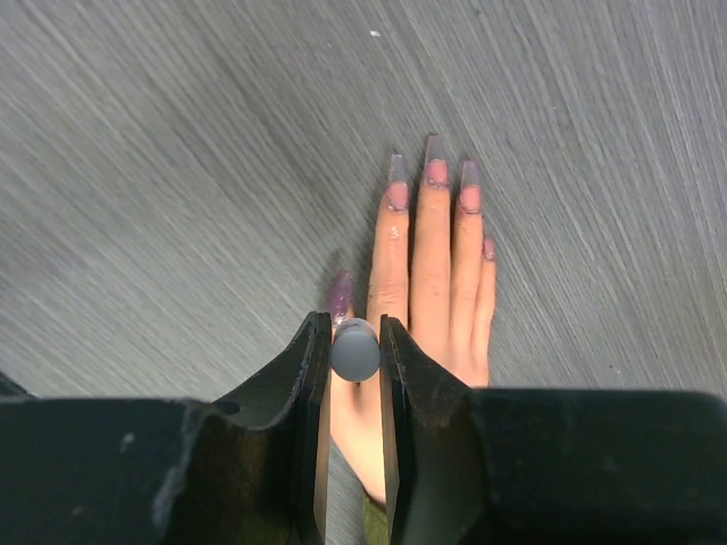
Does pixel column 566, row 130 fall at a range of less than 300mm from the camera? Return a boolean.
True

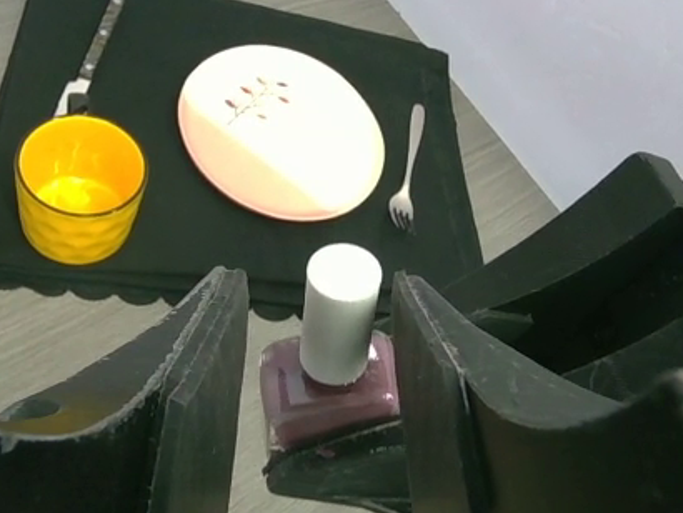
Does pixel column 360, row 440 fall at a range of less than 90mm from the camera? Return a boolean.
False

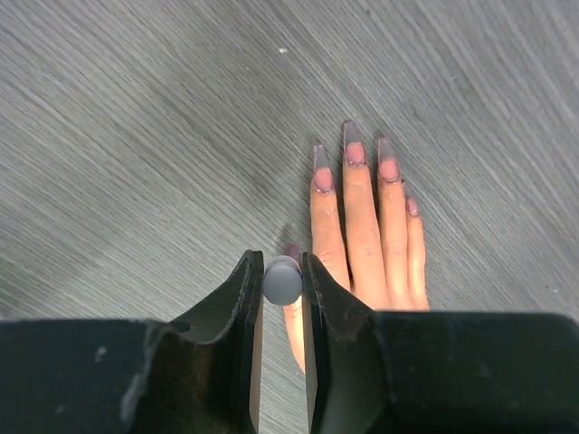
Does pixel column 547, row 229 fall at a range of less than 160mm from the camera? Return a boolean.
False

